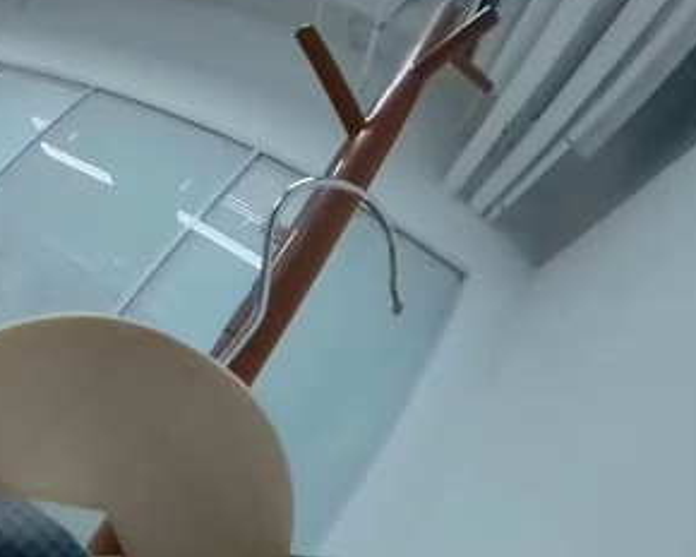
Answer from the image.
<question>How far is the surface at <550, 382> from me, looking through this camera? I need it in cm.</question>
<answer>91.3</answer>
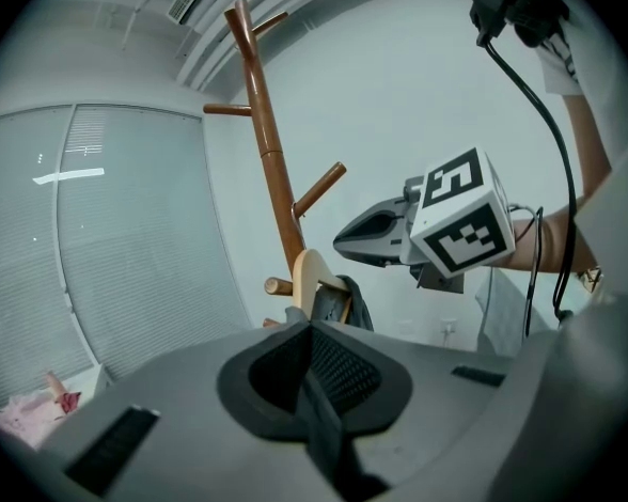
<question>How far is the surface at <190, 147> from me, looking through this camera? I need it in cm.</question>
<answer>71.8</answer>
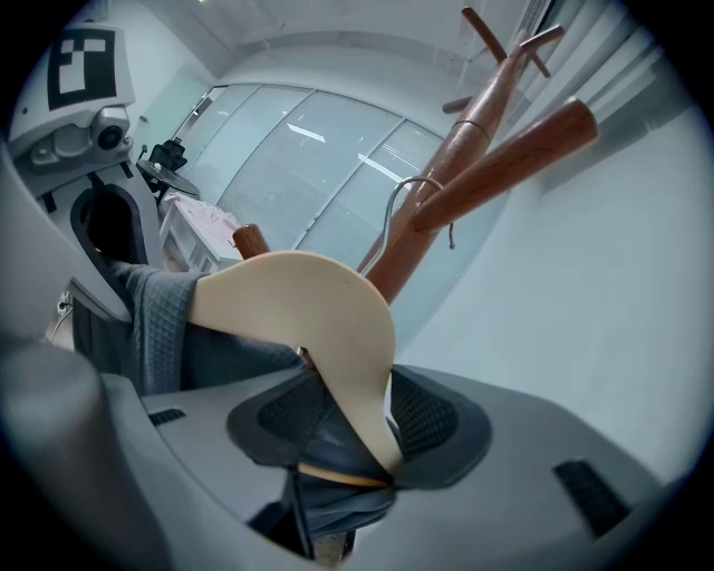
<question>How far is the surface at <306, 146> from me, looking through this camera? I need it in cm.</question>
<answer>91.3</answer>
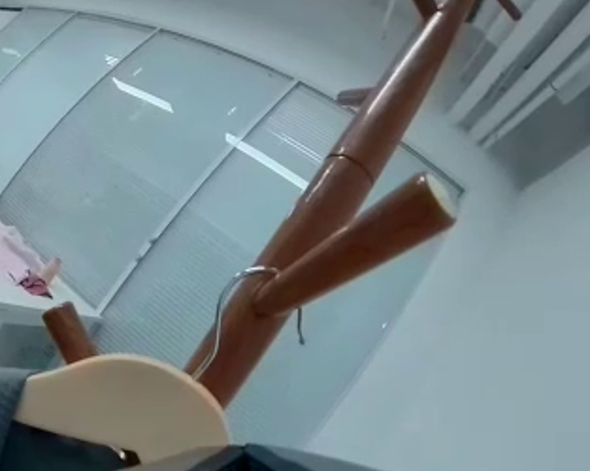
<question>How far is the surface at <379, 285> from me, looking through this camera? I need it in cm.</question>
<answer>95.9</answer>
